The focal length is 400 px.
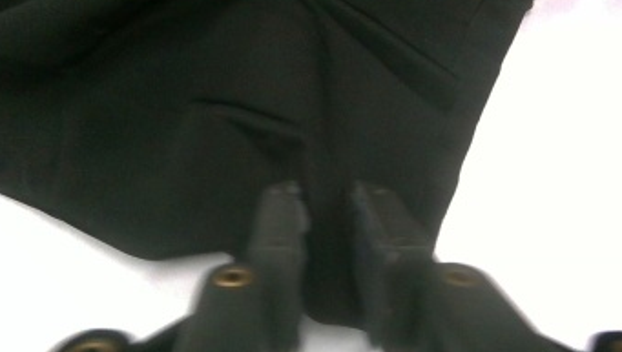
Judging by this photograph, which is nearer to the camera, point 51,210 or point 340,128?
point 51,210

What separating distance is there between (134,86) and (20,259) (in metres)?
0.057

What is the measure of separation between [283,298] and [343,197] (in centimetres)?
3.9

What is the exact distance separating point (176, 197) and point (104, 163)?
2.1cm

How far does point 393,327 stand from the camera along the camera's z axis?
0.231 feet

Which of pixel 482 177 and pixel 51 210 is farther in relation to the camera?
pixel 482 177

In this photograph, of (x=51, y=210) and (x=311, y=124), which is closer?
(x=51, y=210)

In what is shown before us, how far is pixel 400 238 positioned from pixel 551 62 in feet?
0.451

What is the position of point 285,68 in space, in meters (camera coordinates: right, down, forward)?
(-0.008, -0.033, 0.122)

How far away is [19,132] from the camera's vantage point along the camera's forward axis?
9.5 cm

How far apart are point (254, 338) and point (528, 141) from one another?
0.134 m

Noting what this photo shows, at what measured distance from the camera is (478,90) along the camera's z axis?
0.452 feet

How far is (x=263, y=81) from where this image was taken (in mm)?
118

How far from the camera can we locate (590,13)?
0.602 ft

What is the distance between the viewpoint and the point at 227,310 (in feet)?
0.205

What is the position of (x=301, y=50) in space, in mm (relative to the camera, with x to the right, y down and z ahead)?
(-3, -40, 127)

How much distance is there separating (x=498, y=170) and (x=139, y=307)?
11.9cm

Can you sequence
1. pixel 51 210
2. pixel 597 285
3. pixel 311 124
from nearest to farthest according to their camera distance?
pixel 51 210
pixel 311 124
pixel 597 285

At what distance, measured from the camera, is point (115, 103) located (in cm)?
10.7

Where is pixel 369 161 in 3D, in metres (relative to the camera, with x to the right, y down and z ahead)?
(0.016, -0.004, 0.110)

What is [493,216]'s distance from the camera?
0.432 feet

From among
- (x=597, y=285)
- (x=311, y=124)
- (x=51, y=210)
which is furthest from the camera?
(x=597, y=285)

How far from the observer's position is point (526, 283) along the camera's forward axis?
0.125 m
